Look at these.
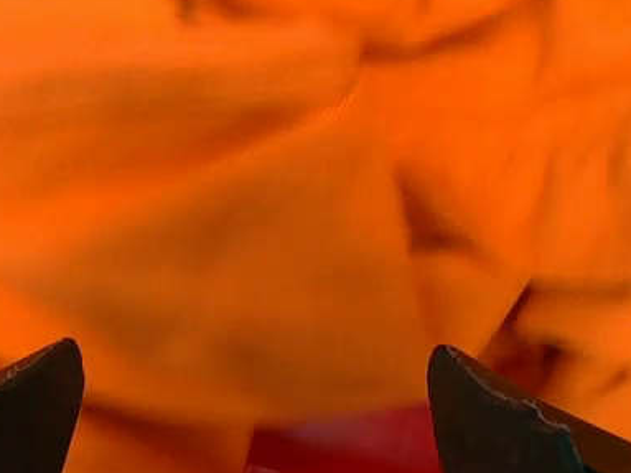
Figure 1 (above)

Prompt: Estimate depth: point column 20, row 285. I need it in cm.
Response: 19.7 cm, roughly.

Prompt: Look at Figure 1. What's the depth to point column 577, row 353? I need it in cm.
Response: Somewhere near 23.2 cm.

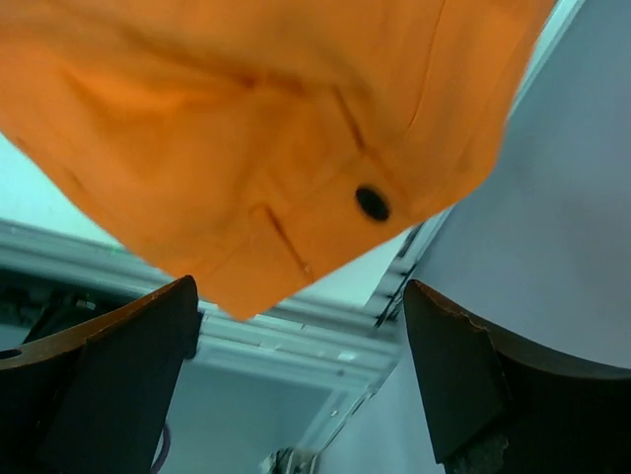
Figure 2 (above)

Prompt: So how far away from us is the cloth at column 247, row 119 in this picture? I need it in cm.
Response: Somewhere near 20.4 cm.

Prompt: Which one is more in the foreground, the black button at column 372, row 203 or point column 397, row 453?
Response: It looks like the black button at column 372, row 203 is nearer.

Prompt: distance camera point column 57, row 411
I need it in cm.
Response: Looks like 6.9 cm.

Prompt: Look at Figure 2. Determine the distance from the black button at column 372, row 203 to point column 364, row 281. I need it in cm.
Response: My estimate is 12.8 cm.

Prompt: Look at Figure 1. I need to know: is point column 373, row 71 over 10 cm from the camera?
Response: Yes

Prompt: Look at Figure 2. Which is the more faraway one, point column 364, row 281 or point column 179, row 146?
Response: Point column 364, row 281, it's more distant.

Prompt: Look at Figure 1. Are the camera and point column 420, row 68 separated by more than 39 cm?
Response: No

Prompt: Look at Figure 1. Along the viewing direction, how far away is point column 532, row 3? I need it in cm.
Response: Its depth is about 25.0 cm.

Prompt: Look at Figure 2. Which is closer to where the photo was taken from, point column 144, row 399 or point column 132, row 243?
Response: The nearer one is point column 144, row 399.

